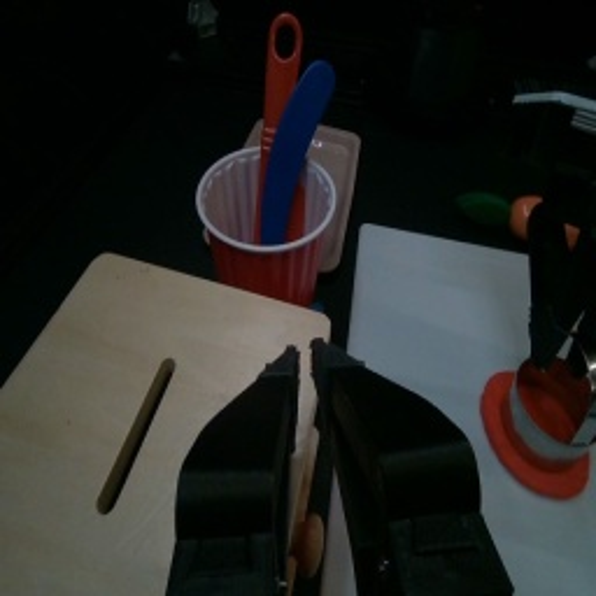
which is deeper the spot at (x=348, y=157) or the spot at (x=424, y=315) the spot at (x=348, y=157)
the depth at the blue toy knife? Give it in cm. 26.9 cm
